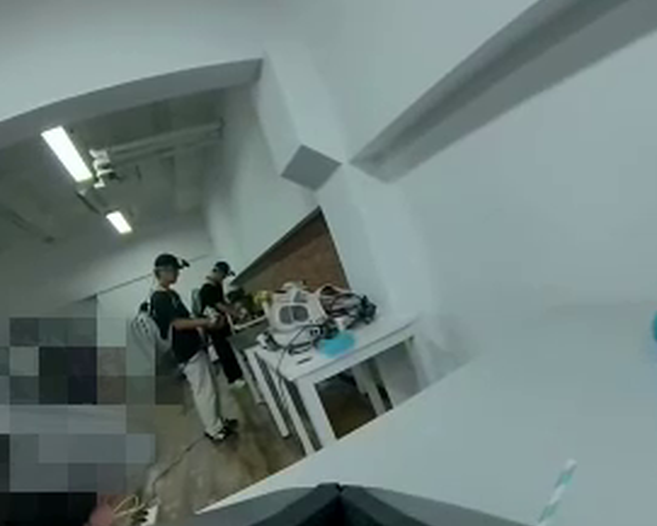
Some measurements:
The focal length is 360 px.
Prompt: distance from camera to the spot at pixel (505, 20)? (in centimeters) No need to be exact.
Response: From where the picture was taken, the spot at pixel (505, 20) is about 79 cm away.

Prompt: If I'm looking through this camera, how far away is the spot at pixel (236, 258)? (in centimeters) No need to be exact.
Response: Along the camera's viewing axis, the spot at pixel (236, 258) is 515 cm out.

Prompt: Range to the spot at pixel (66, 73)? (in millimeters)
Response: The distance between the lens and the spot at pixel (66, 73) is 1342 mm.

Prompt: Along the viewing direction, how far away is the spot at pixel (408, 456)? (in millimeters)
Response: Relative to the camera, the spot at pixel (408, 456) sits at a depth of 492 mm.

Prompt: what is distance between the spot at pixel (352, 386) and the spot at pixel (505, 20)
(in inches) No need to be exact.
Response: Between the spot at pixel (352, 386) and the spot at pixel (505, 20), the distance is 109 in.

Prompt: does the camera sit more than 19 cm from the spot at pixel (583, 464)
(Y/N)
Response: Y

